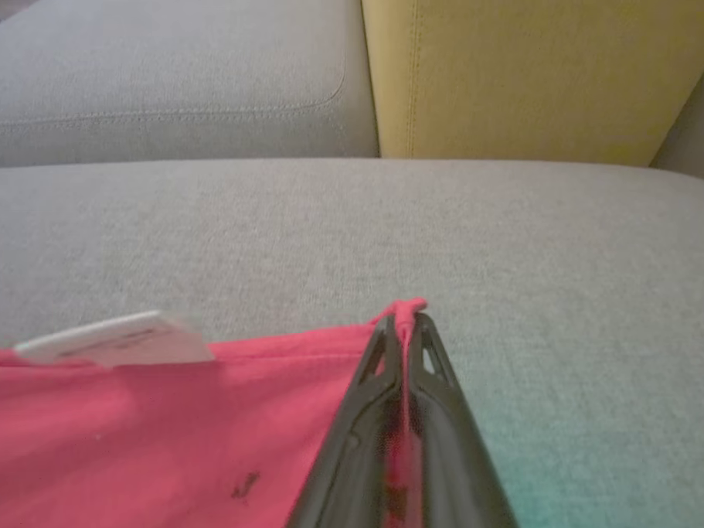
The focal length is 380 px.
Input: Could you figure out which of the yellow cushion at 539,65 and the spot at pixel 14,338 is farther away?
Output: The yellow cushion at 539,65.
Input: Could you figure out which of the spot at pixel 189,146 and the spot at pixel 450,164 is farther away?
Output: The spot at pixel 189,146.
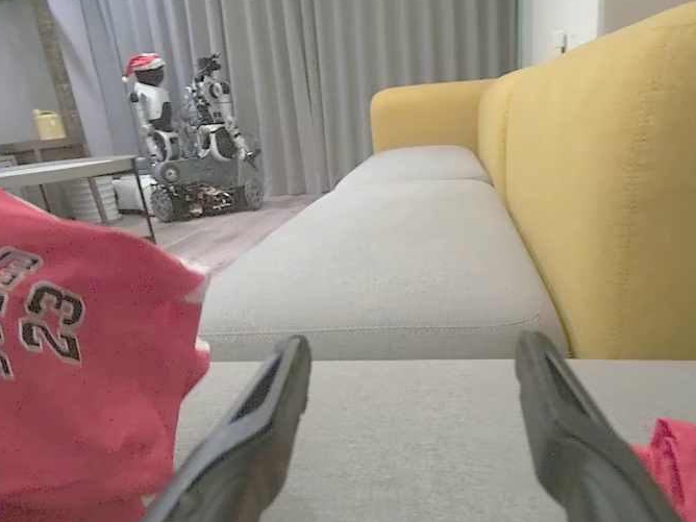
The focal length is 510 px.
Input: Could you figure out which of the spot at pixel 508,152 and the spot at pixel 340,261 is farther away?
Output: The spot at pixel 508,152.
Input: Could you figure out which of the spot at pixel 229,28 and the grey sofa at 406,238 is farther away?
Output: The spot at pixel 229,28.
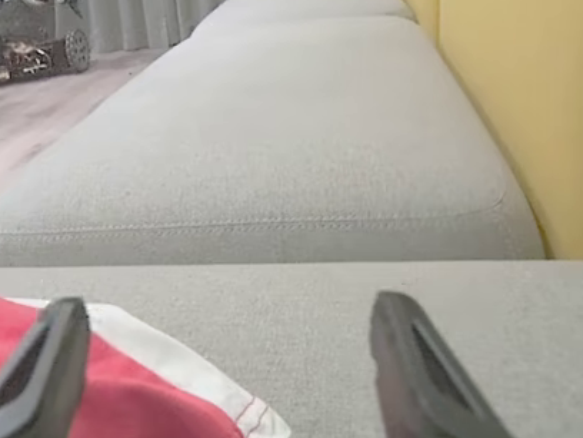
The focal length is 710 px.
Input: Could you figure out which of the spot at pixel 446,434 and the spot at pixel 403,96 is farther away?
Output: The spot at pixel 403,96.
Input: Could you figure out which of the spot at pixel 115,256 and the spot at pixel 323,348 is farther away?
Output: The spot at pixel 115,256.
